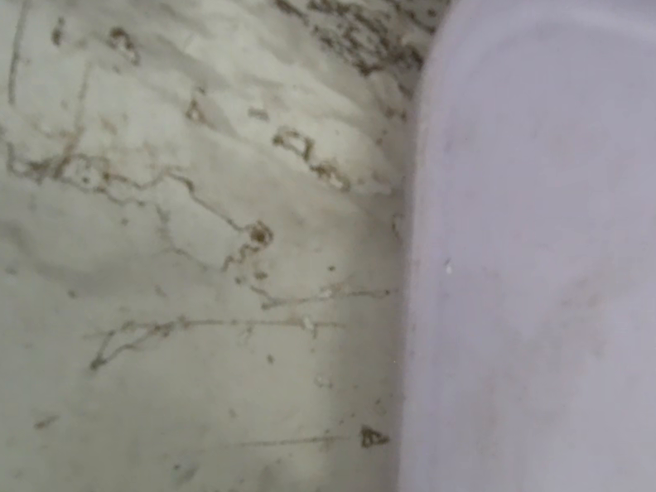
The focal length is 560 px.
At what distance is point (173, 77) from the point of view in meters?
0.097

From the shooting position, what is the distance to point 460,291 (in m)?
0.097

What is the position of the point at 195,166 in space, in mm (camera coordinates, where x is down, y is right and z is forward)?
(-11, -21, 96)

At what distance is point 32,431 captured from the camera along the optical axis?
88 mm

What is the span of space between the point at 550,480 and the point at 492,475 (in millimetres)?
12

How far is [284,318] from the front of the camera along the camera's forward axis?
3.78 inches

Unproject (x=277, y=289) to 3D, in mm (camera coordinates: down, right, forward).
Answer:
(7, -8, 96)

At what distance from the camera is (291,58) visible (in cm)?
10.1

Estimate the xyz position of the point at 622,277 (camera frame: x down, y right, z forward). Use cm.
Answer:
(0.6, 5.6, 10.1)

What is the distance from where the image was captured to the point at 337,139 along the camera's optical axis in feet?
0.330

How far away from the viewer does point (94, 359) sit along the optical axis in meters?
0.091

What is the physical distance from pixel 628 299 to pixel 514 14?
0.176 feet

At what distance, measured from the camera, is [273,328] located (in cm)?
9.6

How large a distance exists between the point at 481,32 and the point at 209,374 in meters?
0.074

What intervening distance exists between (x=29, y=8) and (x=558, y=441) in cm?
11.0

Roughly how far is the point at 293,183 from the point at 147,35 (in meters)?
0.031

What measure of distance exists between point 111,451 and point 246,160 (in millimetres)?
49

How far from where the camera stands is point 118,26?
97mm
